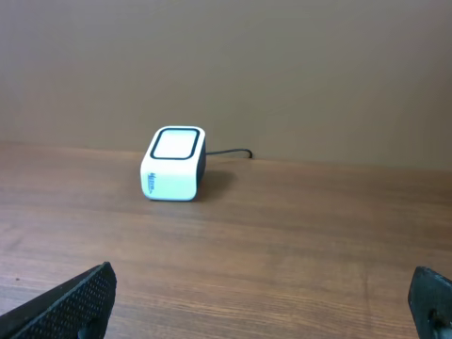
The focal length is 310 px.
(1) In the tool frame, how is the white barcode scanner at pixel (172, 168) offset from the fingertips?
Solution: 143 millimetres left, then 126 millimetres down, then 362 millimetres forward
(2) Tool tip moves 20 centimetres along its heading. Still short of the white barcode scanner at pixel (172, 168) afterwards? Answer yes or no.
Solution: yes
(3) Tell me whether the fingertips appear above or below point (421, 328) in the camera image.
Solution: above
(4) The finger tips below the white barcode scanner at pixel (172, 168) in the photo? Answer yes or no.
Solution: yes
